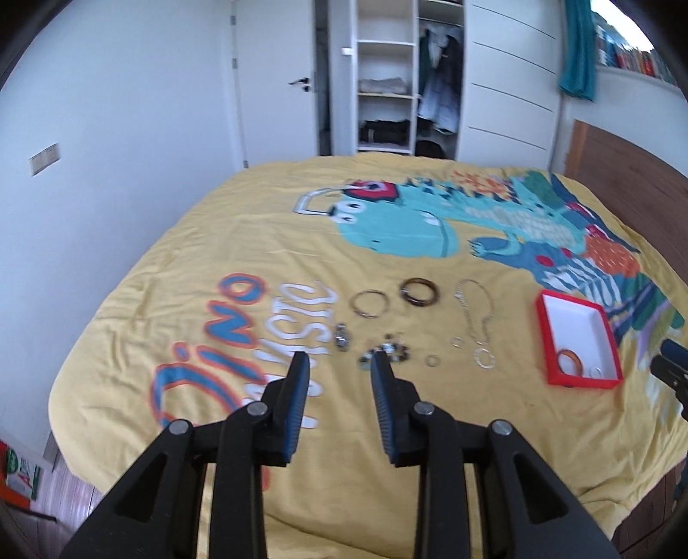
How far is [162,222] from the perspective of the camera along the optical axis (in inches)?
54.84

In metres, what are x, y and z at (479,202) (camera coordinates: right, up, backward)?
(0.496, 0.314, -0.817)

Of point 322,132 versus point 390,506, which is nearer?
point 390,506

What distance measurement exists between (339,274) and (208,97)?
2.082m

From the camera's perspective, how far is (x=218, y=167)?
1913mm

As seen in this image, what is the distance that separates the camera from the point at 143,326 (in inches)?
16.96

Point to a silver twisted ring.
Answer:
(596,372)

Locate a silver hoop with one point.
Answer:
(485, 359)

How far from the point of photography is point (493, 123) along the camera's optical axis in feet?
3.921

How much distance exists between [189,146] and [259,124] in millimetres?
626

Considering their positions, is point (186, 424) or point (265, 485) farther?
point (265, 485)

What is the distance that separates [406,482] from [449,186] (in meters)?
0.967

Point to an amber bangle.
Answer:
[570,360]

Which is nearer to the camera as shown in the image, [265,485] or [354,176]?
[265,485]

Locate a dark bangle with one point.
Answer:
(419, 293)

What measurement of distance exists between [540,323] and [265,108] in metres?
2.205

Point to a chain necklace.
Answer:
[475, 316]

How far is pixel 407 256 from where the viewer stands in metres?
0.580

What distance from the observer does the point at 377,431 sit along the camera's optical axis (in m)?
0.302

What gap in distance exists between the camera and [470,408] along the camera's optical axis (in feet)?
1.049

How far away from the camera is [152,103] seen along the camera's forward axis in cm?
99.7

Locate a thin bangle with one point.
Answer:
(369,303)

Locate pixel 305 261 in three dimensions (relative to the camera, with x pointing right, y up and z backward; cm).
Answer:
(-7.6, 6.1, -56.2)
